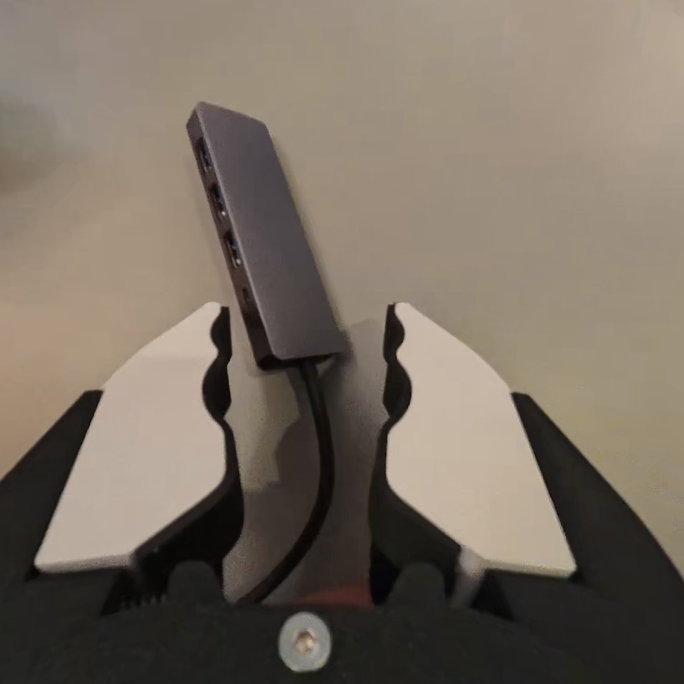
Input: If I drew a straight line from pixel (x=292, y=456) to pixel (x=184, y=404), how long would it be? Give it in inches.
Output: Around 2.9 in
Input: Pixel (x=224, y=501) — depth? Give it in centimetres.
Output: Around 6.9 cm
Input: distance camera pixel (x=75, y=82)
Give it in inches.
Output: Around 7.5 in
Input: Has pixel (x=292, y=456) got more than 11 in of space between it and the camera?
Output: No
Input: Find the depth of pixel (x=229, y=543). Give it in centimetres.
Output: Around 7.5 cm
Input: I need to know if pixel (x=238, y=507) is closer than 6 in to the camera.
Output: Yes
